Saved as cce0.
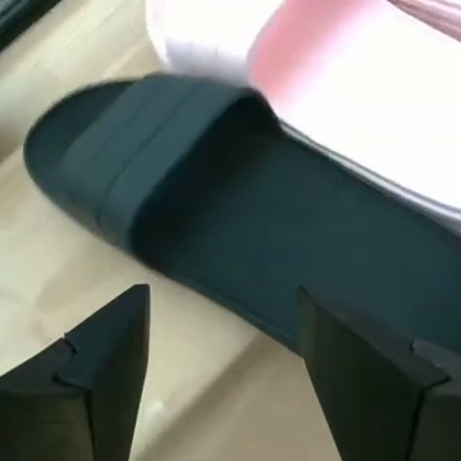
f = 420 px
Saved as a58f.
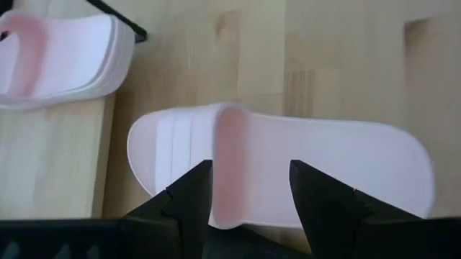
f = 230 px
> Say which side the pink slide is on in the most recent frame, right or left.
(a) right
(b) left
a
